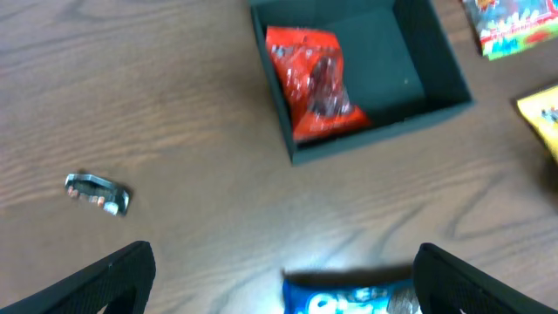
(1) The red-orange packet @ column 302, row 49: lateral and vertical shift needed to align the TCP?
Solution: right: 2.6 cm, up: 3.9 cm
(2) gripper pushed 7 cm where it points... still short of the Oreo packet @ column 388, row 299? True or false?
Solution: true
(3) Check whether the yellow packet @ column 537, row 105 sits less than 18 cm away from the jaw tips. True or false?
Solution: false
